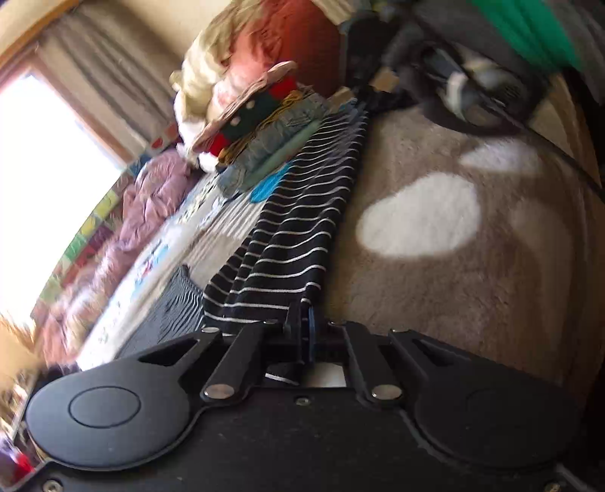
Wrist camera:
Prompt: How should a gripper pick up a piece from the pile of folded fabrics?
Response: Grip the top piece gently and lift it slowly so the rest of the pile doesn't topple.

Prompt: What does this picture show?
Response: A tilted view over a black gripper shows a bed-like surface covered with clothes, blankets and a stack of folded fabrics, with a bright window behind.

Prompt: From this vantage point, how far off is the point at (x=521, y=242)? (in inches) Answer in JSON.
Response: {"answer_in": 4}

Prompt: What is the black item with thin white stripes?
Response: It is a piece of striped fabric, probably a garment, laid out flat.

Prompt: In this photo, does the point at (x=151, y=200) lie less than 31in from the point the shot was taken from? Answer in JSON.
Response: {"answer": false}

